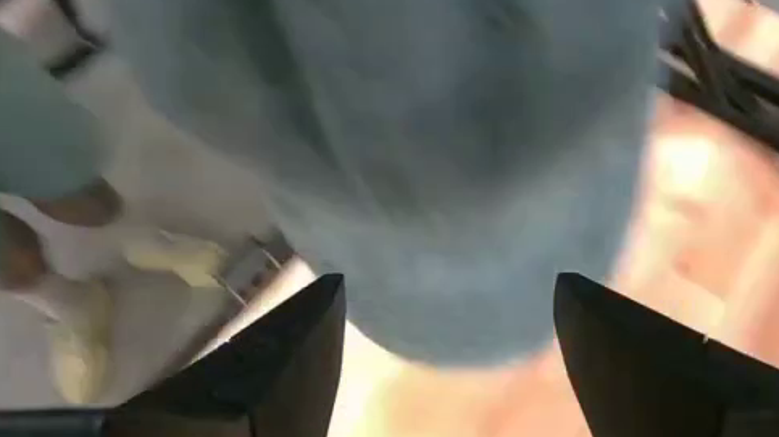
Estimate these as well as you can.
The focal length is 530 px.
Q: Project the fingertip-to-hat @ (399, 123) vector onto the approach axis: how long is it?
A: 0.007 meters
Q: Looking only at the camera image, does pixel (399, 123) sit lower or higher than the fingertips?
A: higher
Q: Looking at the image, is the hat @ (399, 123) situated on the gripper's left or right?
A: left
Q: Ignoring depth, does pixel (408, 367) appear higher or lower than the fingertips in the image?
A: lower
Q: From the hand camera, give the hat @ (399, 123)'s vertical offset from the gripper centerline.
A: up 0.034 meters
